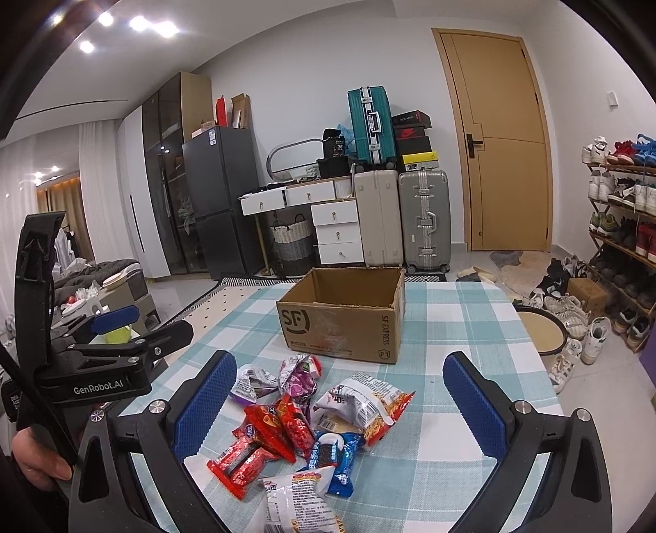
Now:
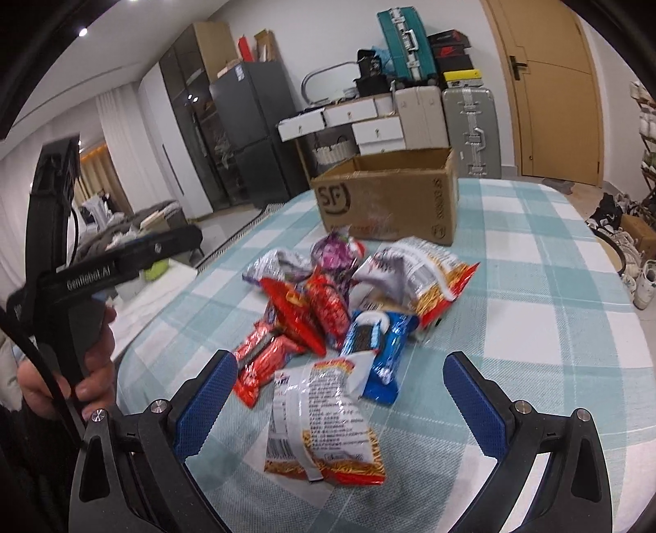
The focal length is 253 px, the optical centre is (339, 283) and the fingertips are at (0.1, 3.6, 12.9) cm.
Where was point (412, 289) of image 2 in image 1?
[361, 420]
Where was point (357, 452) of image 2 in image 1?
[329, 530]
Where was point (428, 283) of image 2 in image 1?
[372, 416]
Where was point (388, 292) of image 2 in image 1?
[342, 416]
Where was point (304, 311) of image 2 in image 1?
[277, 431]
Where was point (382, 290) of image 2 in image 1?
[337, 414]
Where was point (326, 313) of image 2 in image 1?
[296, 436]
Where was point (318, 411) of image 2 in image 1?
[300, 507]
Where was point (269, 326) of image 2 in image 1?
[249, 438]
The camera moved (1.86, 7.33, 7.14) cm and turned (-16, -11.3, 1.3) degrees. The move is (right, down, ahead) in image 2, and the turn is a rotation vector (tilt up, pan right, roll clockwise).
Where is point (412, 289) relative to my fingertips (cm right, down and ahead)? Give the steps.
Same point in image 1: (361, 420)
Lens distortion: too large to triangulate
Depth ≈ 20.2 cm
Right of the camera ≈ 6.0 cm
Down from the camera ≈ 0.5 cm
From the fingertips = (right, down, depth) - fingertips = (6.0, 0.5, 20.2) - (0.1, 3.6, 12.9) = (5.9, -3.1, 7.3) cm
Between the fingers? no
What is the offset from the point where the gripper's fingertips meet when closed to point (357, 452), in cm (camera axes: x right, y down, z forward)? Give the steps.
Same point in image 1: (329, 530)
Lens distortion: too large to triangulate
Depth ≈ 12.5 cm
Right of the camera ≈ 1.0 cm
Down from the camera ≈ 10.0 cm
From the fingertips = (right, down, depth) - fingertips = (1.0, 10.0, 12.5) - (0.1, 3.6, 12.9) = (0.9, 6.4, -0.4) cm
Between the fingers? no
